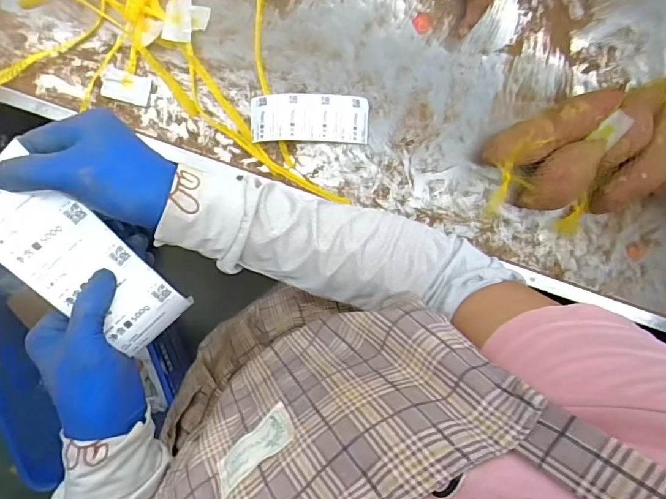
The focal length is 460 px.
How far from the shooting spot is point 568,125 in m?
0.545

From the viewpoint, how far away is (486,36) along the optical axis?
23.27 inches

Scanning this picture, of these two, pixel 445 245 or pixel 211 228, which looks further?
pixel 445 245

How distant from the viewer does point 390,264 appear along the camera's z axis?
0.362 metres

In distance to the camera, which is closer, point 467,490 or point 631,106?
point 467,490

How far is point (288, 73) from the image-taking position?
59.4 cm

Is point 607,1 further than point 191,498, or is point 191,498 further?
point 607,1

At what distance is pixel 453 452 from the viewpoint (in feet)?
0.731

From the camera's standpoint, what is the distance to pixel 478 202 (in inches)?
23.88

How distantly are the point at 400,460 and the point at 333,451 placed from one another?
0.115 feet

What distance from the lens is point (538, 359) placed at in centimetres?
27.1

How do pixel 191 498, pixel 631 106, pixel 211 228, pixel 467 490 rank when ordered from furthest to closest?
pixel 631 106 > pixel 211 228 > pixel 191 498 > pixel 467 490

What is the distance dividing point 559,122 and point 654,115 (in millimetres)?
104

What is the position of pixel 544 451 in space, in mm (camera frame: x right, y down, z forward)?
(95, 91, 214)

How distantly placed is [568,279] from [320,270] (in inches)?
15.84

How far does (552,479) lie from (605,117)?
1.566 feet

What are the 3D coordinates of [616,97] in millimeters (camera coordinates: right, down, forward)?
(323, -174, 537)

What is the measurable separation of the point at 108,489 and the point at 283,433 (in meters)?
0.152

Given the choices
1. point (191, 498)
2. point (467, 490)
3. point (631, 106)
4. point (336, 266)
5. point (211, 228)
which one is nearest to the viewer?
point (467, 490)

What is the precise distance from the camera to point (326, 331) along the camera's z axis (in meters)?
0.335

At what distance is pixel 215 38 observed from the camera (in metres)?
0.589

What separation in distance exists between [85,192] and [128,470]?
0.198 metres

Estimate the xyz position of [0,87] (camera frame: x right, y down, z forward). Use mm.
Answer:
(-412, -201, 560)
